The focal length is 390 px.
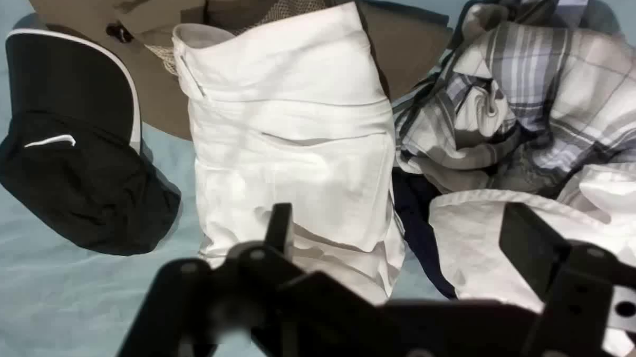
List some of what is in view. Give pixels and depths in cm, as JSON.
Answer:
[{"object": "plaid shirt", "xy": [531, 95], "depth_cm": 32.5}, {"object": "pocket", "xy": [318, 175], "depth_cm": 38.0}, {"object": "brown hat", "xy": [410, 47], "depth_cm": 35.3}, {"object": "dark navy cloth", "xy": [420, 226], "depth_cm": 43.7}]

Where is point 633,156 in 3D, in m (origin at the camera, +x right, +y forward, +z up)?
(0.248, 0.299, 0.018)

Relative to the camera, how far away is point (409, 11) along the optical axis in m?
0.358

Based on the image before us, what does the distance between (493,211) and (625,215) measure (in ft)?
0.316

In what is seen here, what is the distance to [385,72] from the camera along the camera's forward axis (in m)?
0.373

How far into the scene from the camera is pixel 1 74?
1.331 ft

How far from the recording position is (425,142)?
390mm

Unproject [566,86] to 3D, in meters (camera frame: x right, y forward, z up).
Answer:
(0.196, 0.302, 0.073)

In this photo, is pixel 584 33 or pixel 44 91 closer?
pixel 584 33

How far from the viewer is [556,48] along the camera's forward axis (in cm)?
29.4

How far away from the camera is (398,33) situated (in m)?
0.349

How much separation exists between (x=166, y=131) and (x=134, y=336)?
387 mm

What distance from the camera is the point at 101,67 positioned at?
1.239 feet

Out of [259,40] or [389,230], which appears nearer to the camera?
[259,40]

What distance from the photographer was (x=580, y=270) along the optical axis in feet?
0.330

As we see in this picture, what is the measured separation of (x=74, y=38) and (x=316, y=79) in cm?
22.6

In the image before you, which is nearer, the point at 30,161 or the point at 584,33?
the point at 584,33

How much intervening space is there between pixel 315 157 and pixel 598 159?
24.1 centimetres
